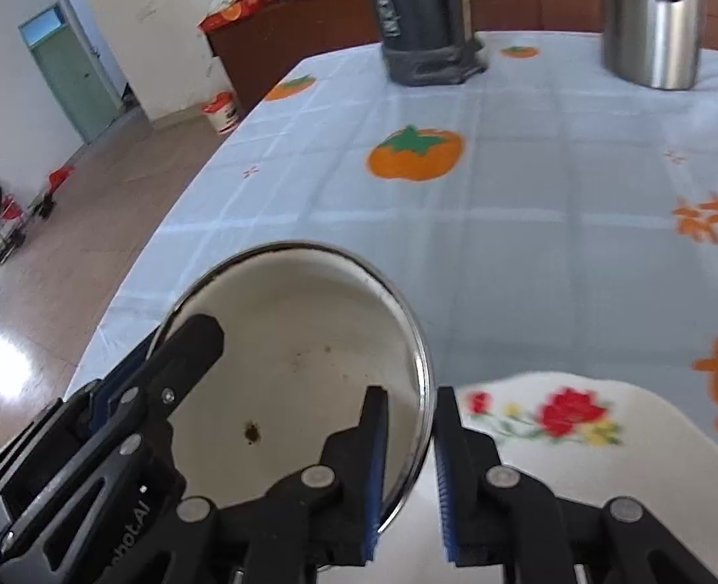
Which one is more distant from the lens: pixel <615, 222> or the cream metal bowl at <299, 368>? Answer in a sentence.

Pixel <615, 222> is further.

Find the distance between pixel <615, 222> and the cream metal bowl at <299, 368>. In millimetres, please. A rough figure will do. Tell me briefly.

About 224 mm apart.

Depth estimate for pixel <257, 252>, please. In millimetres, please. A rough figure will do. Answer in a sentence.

It's about 142 mm away.

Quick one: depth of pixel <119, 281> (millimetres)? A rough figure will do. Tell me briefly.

Estimated at 1965 mm.

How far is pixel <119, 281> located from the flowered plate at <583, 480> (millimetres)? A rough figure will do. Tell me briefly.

Roughly 2322 mm in a straight line.

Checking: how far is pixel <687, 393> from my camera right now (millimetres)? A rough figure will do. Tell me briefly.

Estimated at 153 mm.

